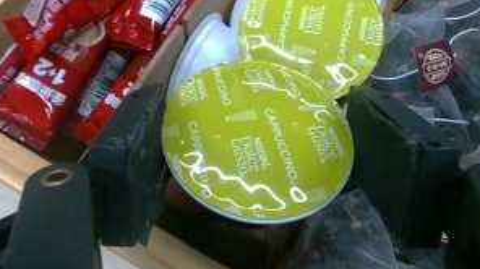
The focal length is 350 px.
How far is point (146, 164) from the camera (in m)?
0.076
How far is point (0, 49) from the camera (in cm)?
14.8
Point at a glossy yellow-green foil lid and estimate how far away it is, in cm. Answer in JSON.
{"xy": [258, 145], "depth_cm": 8.1}
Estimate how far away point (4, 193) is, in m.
0.181
